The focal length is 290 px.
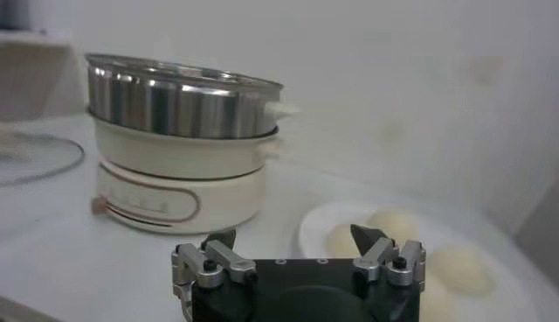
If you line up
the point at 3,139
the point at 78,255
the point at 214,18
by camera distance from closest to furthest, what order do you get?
the point at 78,255, the point at 3,139, the point at 214,18

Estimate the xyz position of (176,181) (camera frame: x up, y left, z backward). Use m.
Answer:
(-0.019, 0.131, -0.359)

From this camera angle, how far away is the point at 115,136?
1.133 ft

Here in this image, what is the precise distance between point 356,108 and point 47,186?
0.621 metres

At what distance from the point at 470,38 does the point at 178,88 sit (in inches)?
24.41

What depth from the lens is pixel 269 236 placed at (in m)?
0.455

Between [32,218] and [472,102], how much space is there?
806mm

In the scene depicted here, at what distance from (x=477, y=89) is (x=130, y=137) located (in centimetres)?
68.5

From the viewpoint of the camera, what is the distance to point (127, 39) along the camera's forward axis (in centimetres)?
83.6

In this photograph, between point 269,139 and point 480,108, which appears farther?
point 480,108

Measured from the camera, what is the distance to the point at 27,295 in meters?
0.262

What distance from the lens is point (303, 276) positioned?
0.148 metres

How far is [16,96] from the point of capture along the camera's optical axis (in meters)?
0.683

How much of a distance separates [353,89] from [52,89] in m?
0.825

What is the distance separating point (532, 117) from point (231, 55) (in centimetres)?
71.4

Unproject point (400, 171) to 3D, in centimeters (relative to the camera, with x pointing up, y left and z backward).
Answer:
(-1.2, -29.3, -70.8)

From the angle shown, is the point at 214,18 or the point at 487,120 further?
the point at 214,18

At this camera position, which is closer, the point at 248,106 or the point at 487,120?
the point at 248,106

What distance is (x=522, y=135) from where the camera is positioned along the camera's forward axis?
0.621 m

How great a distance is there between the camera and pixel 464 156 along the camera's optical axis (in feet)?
2.171

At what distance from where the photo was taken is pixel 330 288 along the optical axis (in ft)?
0.451

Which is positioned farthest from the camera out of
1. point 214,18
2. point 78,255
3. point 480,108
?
point 214,18

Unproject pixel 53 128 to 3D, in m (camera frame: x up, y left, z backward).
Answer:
(0.076, 0.457, -0.570)
